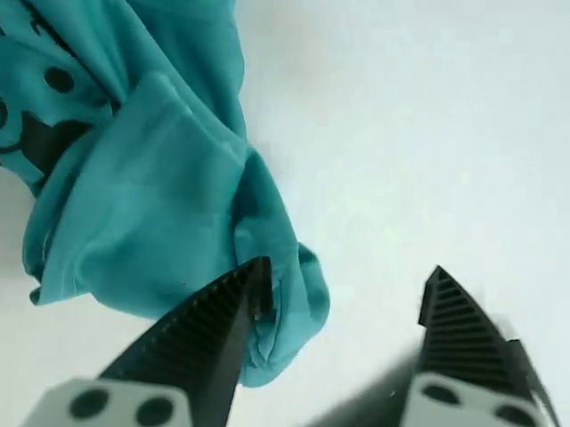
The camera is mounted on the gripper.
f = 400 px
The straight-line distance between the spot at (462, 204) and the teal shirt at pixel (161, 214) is 16 centimetres.
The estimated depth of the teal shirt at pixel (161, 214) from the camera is 16 centimetres.
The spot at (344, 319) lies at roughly 22 centimetres from the camera.
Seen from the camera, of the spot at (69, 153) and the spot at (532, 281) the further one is the spot at (532, 281).
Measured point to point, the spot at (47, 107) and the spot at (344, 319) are 17 centimetres apart.
